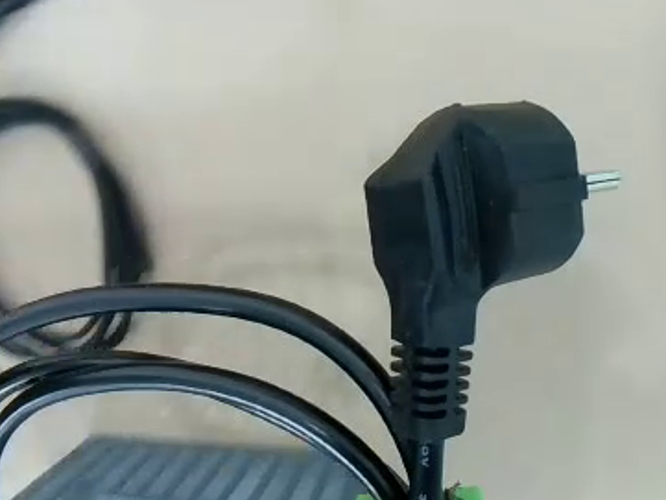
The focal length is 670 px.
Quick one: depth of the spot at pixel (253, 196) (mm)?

~350 mm.

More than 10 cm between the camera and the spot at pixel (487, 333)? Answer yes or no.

Yes.

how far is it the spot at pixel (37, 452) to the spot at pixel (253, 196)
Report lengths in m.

~0.259 m.

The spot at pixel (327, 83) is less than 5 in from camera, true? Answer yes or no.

No.

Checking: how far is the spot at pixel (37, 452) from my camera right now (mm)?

~438 mm.

